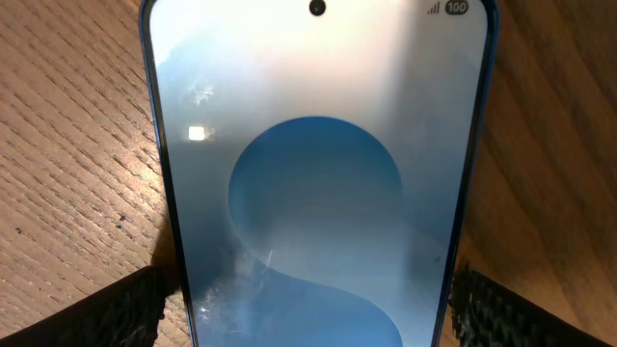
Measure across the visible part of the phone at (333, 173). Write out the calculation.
Real span: about 7.5 cm
Edges: (163, 173), (470, 173)
Apparent span = 470 - 163 = 307 px
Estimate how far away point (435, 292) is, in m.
0.088
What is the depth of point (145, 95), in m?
0.077
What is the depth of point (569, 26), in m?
0.073
